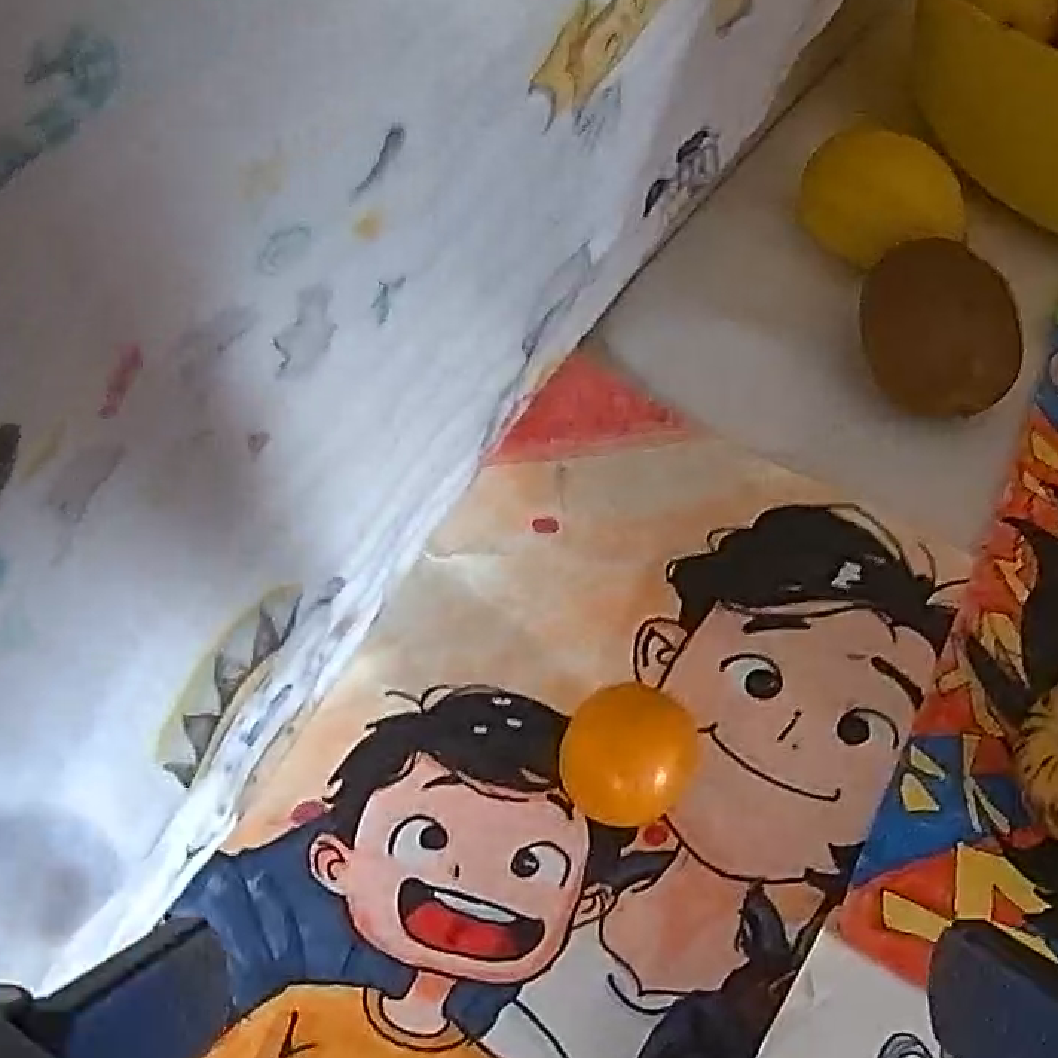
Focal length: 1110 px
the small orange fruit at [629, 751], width 33 mm
